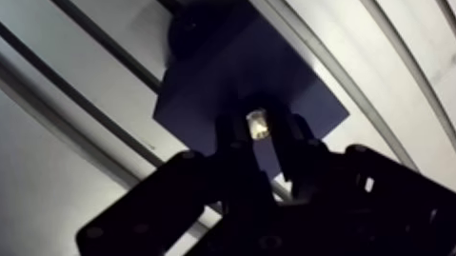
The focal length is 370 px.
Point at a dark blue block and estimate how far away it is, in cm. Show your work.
Location: (237, 63)
Edges: (181, 140), (287, 43)
Apparent size = √((287 - 181)² + (140 - 43)²) = 144 px
True size ≈ 7.3 cm
Depth = focal length · true size / apparent size = 370 · 7.3 / 144 = 18.8 cm
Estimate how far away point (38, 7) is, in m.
0.235
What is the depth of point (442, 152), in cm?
27.7
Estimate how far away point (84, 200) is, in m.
0.293
